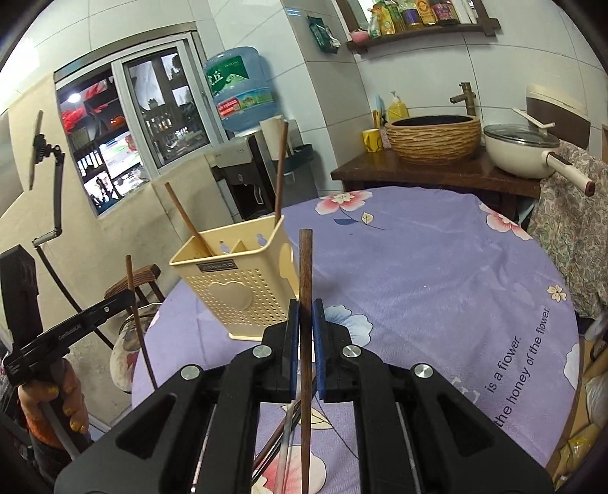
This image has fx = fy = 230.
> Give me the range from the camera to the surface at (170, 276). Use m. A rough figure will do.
1.01
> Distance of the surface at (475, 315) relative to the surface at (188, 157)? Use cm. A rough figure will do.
124
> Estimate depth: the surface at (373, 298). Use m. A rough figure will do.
0.32
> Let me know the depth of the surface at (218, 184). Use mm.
1118
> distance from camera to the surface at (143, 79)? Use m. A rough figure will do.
0.74
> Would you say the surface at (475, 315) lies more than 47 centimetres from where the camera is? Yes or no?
no
